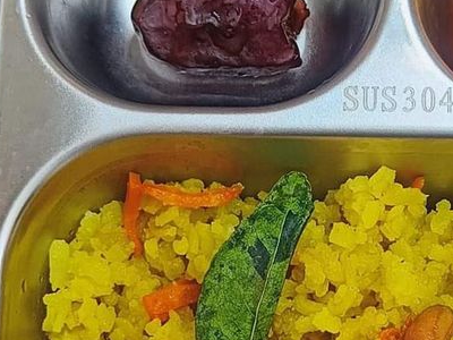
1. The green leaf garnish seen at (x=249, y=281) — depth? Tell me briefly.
Its depth is about 29.1 centimeters.
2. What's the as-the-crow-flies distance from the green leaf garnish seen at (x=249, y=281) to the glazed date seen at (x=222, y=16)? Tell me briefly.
Somewhere around 5.9 centimeters.
